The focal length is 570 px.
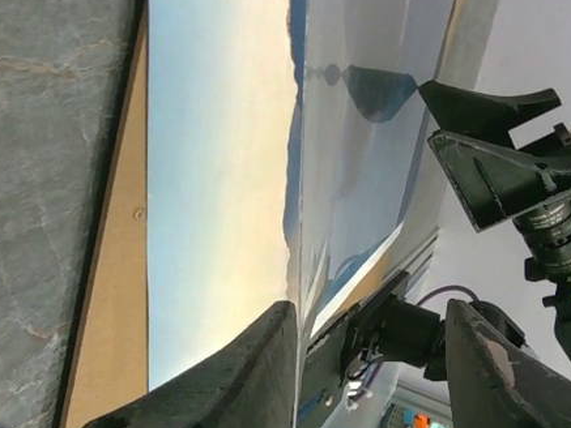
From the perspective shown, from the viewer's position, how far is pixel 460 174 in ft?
1.29

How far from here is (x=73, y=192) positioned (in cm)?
17.2

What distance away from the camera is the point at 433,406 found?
96.1 centimetres

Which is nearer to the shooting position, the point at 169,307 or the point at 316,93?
the point at 169,307

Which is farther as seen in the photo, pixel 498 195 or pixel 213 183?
pixel 498 195

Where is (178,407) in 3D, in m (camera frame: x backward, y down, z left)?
(-0.081, 0.027, 0.015)

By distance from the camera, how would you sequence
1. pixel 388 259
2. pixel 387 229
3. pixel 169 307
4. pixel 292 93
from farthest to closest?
pixel 388 259 → pixel 387 229 → pixel 292 93 → pixel 169 307

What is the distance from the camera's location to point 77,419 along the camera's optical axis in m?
0.20

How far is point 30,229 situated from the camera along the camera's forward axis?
162 millimetres

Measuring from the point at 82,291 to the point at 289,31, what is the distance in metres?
0.13

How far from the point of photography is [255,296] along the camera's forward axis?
300 mm

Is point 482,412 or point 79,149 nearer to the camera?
point 482,412

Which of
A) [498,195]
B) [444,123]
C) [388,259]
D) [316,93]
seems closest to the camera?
[316,93]

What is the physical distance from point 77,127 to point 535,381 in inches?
5.35

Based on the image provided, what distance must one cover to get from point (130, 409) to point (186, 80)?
0.13 metres

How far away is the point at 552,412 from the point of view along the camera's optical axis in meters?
0.07

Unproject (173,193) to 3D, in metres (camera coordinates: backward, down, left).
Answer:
(-0.209, -0.007, 0.039)

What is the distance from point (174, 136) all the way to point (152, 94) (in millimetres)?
19

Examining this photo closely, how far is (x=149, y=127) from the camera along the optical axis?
186mm

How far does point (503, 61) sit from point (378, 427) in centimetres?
59.6

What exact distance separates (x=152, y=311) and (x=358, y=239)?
0.824 ft

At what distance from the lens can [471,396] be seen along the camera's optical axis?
0.304 feet

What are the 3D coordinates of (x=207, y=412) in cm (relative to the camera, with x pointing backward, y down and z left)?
(-7.8, 2.7, 1.0)
